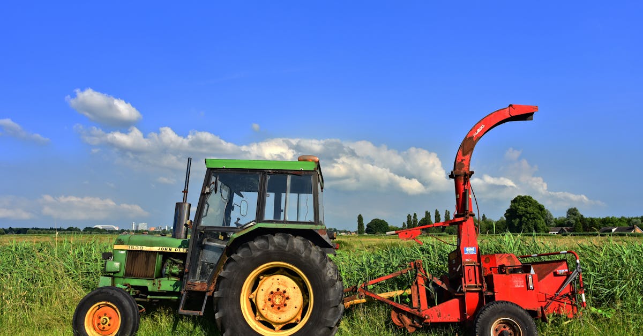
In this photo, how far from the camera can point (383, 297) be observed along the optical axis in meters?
5.71

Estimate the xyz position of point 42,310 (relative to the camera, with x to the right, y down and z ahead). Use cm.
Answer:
(-464, 237, 666)

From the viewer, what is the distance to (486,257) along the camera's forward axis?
5.46 metres

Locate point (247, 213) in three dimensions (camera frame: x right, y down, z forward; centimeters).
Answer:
(-96, 59, 524)

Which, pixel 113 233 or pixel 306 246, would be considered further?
pixel 113 233

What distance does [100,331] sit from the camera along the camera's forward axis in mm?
5043

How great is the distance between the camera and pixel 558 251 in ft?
22.6

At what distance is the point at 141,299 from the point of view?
18.5ft

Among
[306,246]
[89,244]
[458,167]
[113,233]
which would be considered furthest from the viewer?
[113,233]

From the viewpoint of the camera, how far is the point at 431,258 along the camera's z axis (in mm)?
7211

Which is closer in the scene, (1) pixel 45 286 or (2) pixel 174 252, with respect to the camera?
(2) pixel 174 252

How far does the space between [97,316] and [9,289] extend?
339 centimetres

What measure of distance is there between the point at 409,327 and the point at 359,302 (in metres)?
0.73

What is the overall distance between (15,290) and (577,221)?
56281mm

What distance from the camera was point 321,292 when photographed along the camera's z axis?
4.67 metres

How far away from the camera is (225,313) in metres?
4.64

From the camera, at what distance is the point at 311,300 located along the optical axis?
472 centimetres

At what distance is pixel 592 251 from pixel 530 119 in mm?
2932

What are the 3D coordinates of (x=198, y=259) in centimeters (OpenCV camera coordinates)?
(-159, 118, 517)

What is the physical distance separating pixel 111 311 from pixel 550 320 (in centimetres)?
561

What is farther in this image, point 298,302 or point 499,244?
point 499,244

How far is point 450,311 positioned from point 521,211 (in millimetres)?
44950

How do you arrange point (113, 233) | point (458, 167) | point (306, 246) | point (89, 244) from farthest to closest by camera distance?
point (113, 233) → point (89, 244) → point (458, 167) → point (306, 246)
